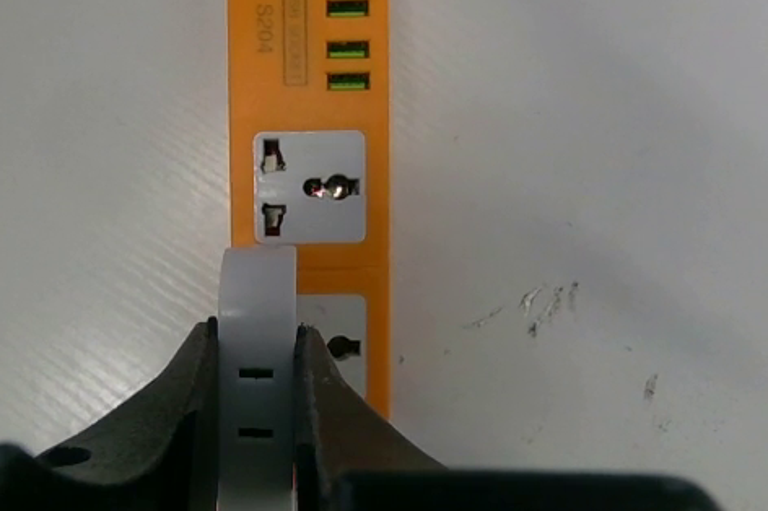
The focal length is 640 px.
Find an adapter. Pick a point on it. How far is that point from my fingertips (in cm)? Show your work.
Where the fingertips would meet: at (265, 340), depth ≈ 14.9 cm
Adapter: at (309, 39), depth ≈ 19.3 cm
Ahead = object depth - fingertip depth = 19.3 - 14.9 = 4.4 cm
Right of the fingertips ≈ 1.2 cm
Down from the fingertips ≈ -8.6 cm
Distance = √(ahead² + right² + down²) = √(4.4² + 1.2² + (-8.6)²) = 9.7 cm
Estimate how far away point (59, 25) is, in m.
0.223
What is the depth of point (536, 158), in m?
0.222
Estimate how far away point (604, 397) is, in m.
0.227
